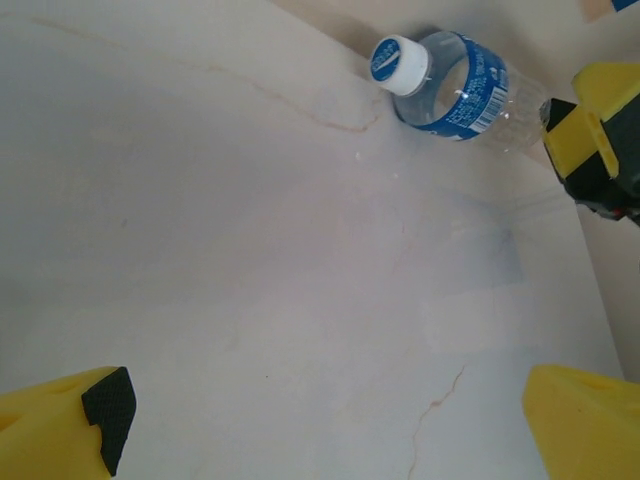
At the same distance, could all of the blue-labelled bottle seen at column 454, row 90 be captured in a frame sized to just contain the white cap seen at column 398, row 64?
No

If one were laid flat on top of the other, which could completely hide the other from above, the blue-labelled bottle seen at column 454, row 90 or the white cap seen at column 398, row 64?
The blue-labelled bottle

